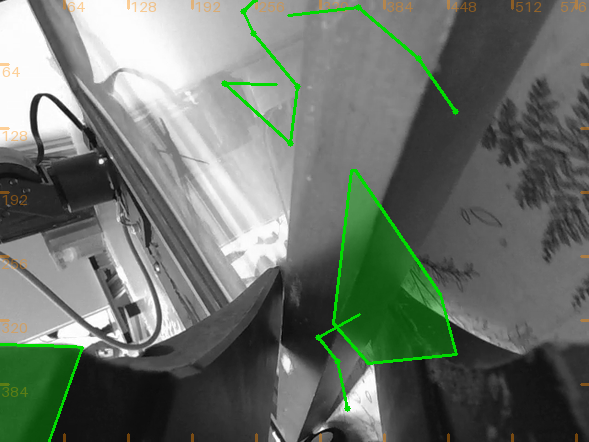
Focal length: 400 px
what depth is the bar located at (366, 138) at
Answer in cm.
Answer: 6.4
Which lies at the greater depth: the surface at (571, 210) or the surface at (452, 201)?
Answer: surface at (452, 201)
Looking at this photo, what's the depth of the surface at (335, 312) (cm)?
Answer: 10.3
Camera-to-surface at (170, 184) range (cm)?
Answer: 32.1
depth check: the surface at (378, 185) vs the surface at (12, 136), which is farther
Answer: surface at (12, 136)
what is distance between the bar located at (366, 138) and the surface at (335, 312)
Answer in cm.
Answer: 5.4
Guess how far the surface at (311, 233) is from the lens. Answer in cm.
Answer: 9.4
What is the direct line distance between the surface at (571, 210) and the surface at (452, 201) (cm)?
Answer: 3.2
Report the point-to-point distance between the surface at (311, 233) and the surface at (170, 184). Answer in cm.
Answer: 25.0
